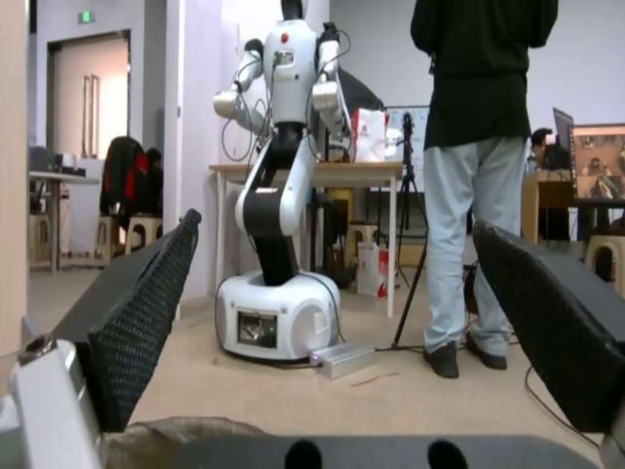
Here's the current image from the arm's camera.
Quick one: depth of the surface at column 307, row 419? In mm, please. 928 millimeters or so.
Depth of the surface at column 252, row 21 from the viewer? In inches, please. Its depth is about 118.1 inches.
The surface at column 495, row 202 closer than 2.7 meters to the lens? Yes
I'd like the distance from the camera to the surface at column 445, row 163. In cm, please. I'd estimate 124.8 centimeters.
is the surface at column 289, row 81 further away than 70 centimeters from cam Yes
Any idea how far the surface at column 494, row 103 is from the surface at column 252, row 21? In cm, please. I'd say 249.9 centimeters.
